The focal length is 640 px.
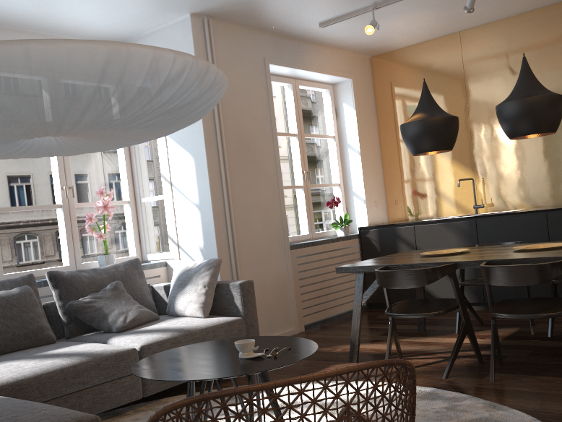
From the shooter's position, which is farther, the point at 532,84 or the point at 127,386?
the point at 532,84

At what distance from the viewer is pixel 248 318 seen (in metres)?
4.52

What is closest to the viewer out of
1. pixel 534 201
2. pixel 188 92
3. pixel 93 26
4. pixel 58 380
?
pixel 188 92

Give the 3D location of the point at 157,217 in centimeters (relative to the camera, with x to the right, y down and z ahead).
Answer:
(-1120, 63, 5770)

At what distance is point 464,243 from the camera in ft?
20.0

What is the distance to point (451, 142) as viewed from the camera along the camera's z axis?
4.55m

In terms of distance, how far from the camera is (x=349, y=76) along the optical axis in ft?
22.9

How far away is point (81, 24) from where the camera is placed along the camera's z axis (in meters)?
5.10

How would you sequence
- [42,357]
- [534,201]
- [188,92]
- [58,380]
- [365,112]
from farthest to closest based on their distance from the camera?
[365,112]
[534,201]
[42,357]
[58,380]
[188,92]

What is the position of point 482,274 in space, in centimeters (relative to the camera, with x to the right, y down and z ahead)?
(115, 36, 367)

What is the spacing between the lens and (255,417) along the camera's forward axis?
134 inches

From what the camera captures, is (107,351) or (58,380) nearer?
(58,380)

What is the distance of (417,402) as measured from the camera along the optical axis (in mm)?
3379

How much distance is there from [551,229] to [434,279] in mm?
2275

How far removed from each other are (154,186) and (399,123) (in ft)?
172

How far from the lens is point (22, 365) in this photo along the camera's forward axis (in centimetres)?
337

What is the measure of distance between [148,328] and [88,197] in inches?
1981

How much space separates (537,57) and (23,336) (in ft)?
17.2

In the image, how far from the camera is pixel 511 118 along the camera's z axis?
4.13 meters

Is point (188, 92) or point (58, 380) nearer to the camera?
point (188, 92)

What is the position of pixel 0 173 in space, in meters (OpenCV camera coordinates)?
(-22.32, -3.02, 50.14)

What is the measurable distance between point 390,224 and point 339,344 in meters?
1.81

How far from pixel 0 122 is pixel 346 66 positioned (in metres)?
5.36
